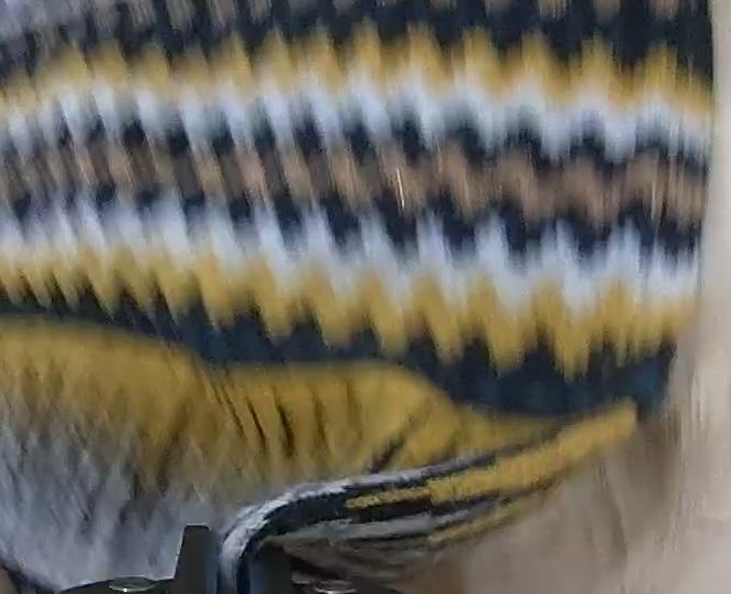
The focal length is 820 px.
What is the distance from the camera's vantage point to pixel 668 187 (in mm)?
183

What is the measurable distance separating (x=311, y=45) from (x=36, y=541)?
175 millimetres

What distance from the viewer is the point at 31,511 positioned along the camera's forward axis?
241 millimetres

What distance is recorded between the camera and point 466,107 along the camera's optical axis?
0.693ft

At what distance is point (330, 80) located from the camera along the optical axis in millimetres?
233

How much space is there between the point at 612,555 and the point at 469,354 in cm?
5.8

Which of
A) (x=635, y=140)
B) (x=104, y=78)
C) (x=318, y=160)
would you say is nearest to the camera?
(x=635, y=140)

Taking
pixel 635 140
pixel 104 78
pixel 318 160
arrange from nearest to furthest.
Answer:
pixel 635 140 → pixel 318 160 → pixel 104 78

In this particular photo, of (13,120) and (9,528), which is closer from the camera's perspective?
(9,528)

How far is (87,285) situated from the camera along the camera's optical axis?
252 millimetres

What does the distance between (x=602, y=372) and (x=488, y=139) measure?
0.065 meters

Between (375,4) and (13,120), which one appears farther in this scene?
(13,120)

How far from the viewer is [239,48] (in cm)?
25.2

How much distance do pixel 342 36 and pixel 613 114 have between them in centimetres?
8.4

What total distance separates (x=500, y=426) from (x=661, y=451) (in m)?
0.039

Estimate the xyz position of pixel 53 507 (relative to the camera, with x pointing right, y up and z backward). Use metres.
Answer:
(-0.096, -0.065, -0.238)

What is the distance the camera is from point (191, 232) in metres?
0.240

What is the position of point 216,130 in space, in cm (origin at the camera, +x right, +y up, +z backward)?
(-4.4, 5.1, -24.6)

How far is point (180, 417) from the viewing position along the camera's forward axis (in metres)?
0.226

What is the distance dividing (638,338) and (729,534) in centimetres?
4.7

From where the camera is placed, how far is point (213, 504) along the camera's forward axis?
21.6cm

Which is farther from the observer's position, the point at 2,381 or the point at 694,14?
the point at 2,381

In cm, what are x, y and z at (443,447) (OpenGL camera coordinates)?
(1.9, -3.6, -19.6)
